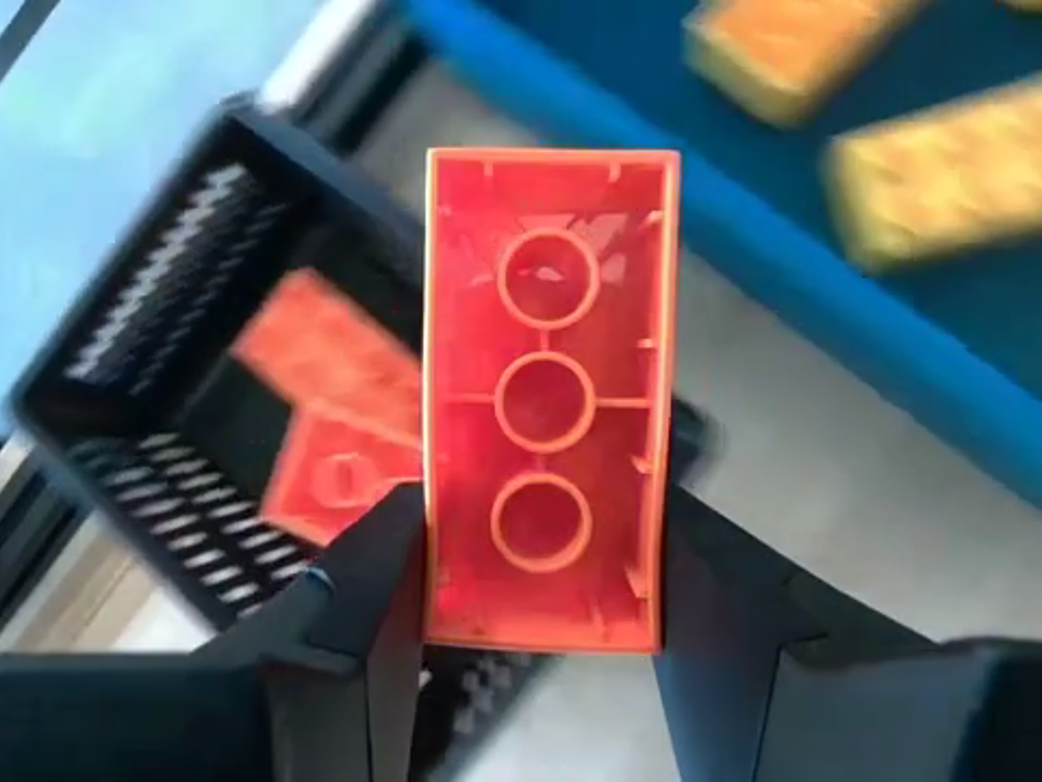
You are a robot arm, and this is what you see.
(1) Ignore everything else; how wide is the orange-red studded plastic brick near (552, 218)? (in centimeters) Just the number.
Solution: 3.1
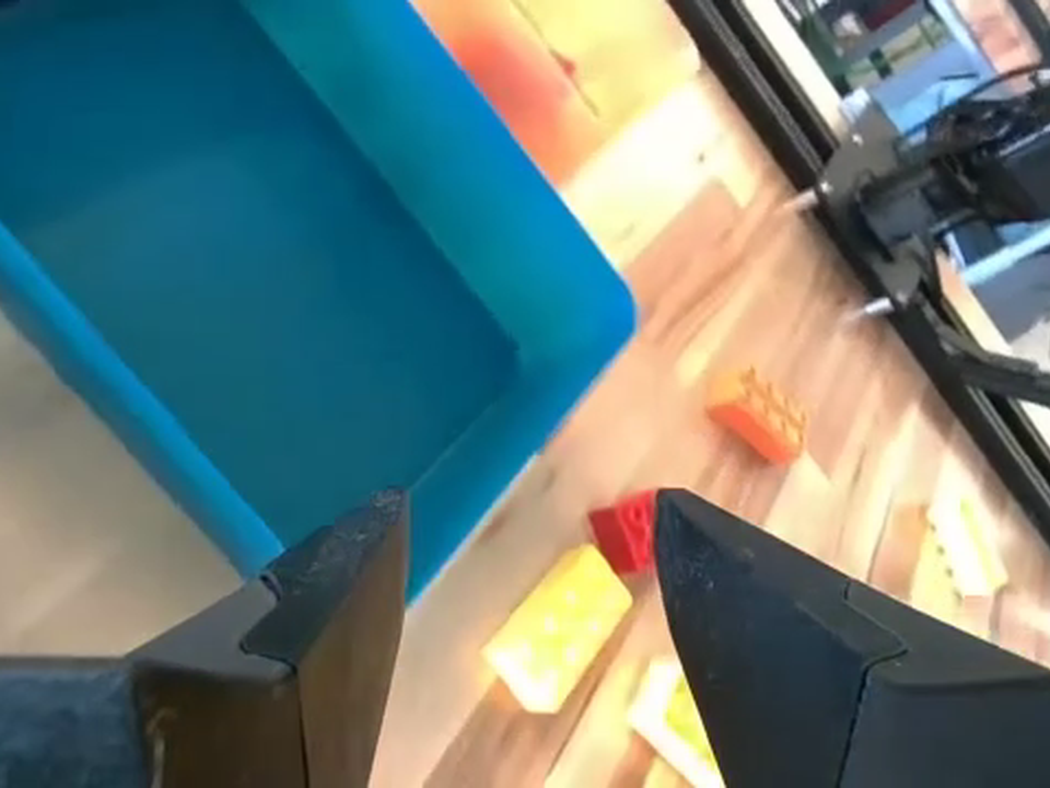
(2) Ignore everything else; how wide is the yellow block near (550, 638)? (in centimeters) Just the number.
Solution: 3.6
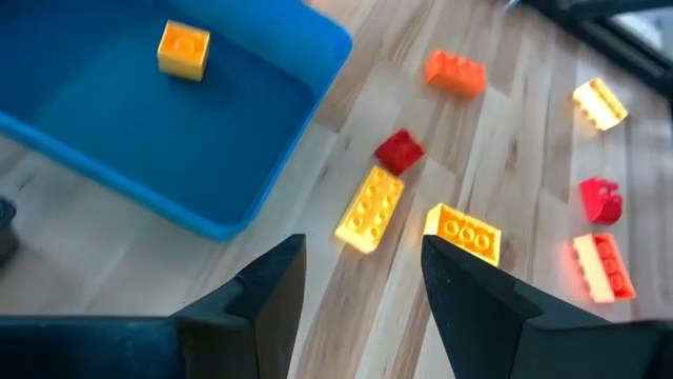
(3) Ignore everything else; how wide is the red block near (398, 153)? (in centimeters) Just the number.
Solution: 3.4
